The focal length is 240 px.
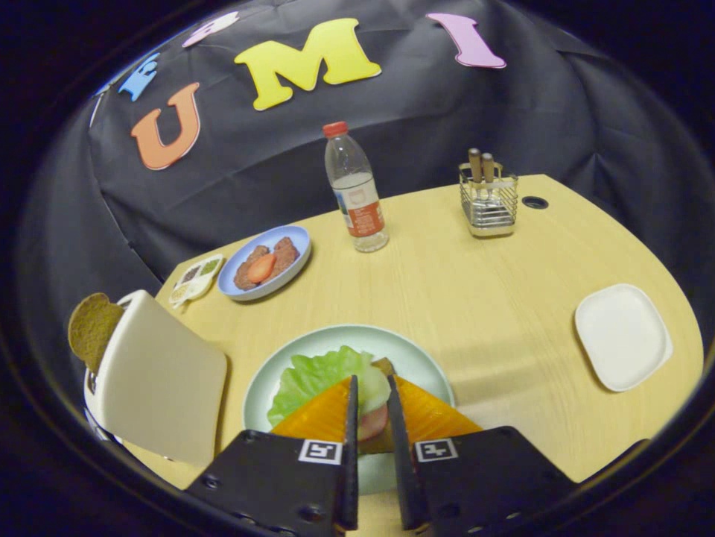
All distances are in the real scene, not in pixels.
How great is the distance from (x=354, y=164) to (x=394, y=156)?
1.153 feet

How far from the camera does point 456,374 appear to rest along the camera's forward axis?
0.199 meters

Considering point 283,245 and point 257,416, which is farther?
point 283,245

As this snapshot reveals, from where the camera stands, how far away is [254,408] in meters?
0.189

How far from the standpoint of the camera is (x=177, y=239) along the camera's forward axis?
0.693 meters

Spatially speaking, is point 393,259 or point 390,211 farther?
point 390,211

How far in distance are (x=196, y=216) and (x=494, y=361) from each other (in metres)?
0.882

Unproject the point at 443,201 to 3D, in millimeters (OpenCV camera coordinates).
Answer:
(189, -173, 491)

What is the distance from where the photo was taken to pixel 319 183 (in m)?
0.643

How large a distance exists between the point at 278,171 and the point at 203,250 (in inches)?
16.98

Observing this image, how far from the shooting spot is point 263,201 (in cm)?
66.4

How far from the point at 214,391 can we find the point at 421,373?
0.816 ft

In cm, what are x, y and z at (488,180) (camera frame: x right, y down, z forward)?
(17.1, -13.5, 26.4)

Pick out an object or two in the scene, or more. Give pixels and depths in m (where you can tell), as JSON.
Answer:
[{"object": "toaster", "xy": [161, 377]}, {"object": "leafy greens", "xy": [314, 377]}, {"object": "pale wooden table", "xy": [485, 298], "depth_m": 0.260}, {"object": "green plate", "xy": [411, 354], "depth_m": 0.213}, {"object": "white tray", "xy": [623, 335]}]

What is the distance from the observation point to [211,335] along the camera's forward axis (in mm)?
347

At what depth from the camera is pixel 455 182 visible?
639 mm

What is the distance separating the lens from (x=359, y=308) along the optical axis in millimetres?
311

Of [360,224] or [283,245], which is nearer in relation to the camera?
[360,224]
